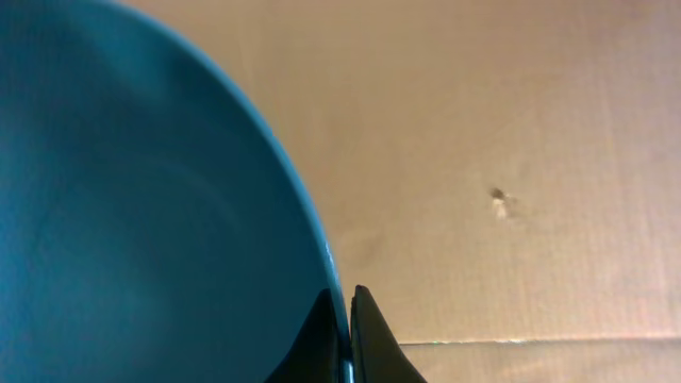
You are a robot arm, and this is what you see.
Determine the distance from pixel (x=495, y=173) to pixel (x=411, y=205). Answer in centimetres. Roughly is fine. Number only.
7
Along the viewing direction, how far away is pixel (x=485, y=255)? Answer in centimetres. Roughly is fine. Number only.
27
what is distance of pixel (x=657, y=39) to the camera
Answer in centimetres. Roughly is fine. Number only.
23
